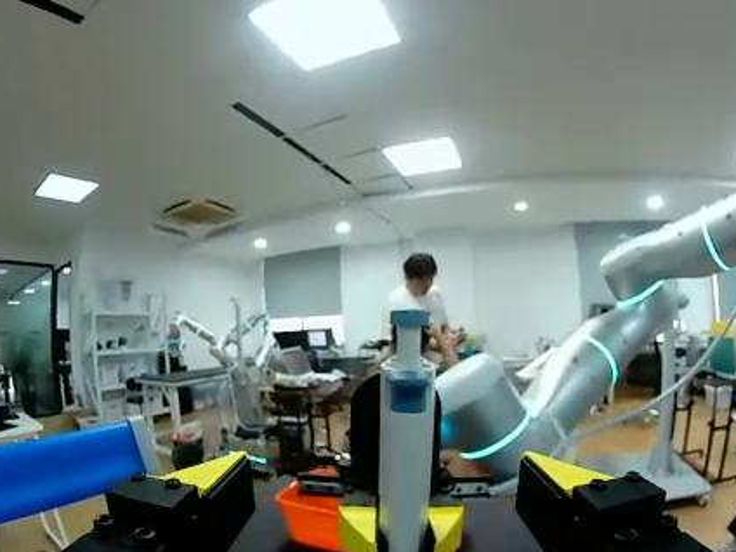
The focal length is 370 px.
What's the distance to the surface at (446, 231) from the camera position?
about 5.5 m
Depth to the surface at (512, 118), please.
about 2.5 m
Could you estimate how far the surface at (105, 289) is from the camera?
about 3.8 m
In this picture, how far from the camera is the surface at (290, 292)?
about 6.3 m
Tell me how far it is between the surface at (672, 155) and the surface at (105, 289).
about 6.5 m
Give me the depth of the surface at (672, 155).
about 2.5 m
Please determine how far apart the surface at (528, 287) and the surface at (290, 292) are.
about 3.9 m
